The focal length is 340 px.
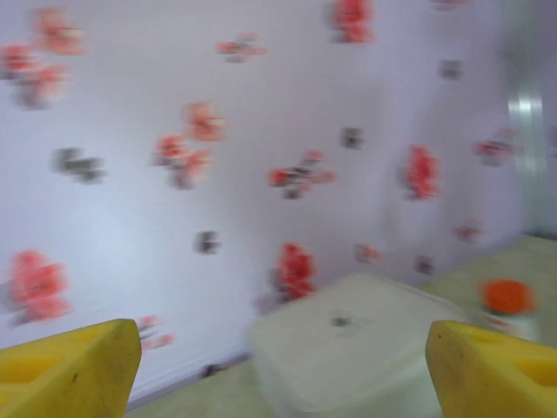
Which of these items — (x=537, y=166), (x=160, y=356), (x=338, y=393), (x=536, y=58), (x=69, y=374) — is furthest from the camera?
(x=537, y=166)

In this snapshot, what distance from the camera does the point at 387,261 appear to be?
70.8 centimetres

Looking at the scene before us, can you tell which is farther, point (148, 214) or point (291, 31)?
point (291, 31)

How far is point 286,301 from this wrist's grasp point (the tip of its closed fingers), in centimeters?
57.5

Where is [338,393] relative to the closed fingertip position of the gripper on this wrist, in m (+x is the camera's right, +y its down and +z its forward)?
(0.063, 0.165, 0.264)

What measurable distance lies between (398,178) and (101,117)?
551 millimetres

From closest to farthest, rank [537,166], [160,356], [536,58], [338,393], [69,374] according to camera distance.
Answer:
[69,374] < [338,393] < [160,356] < [536,58] < [537,166]

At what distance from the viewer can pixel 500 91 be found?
0.749 metres

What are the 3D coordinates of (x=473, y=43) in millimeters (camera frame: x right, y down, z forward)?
(410, -347, 714)

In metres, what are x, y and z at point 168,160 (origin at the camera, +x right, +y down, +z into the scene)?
(-0.182, -0.079, 0.563)

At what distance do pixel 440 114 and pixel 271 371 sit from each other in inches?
23.71

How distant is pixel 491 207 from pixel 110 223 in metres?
0.791

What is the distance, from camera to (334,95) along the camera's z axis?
0.636 metres

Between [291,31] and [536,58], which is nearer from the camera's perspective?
[291,31]

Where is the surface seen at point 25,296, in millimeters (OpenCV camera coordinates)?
(-390, 135, 522)

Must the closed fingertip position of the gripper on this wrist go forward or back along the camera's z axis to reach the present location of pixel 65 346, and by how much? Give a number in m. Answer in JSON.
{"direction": "back", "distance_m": 0.021}

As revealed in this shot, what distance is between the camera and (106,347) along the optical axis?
0.258 feet

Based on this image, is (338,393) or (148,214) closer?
(338,393)

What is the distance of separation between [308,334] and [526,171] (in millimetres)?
669

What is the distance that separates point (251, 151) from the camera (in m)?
0.601

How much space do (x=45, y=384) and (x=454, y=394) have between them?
0.286 ft

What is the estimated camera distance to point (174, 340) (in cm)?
59.5

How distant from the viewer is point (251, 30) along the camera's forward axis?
579 mm

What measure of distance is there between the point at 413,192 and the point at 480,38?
35.8 cm

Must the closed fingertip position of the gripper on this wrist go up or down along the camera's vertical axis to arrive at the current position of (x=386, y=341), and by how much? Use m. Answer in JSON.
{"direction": "down", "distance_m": 0.133}

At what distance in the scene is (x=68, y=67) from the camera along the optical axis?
1.660 feet

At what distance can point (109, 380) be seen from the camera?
0.262 ft
